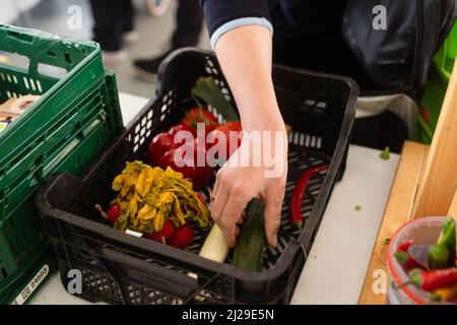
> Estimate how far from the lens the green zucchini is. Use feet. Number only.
4.5
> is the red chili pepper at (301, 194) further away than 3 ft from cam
yes
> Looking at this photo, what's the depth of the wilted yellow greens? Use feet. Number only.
4.5
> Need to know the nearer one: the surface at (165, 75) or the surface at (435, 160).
surface at (435, 160)
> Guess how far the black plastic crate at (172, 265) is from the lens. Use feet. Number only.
4.1
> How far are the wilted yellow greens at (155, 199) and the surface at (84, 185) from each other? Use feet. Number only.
0.4
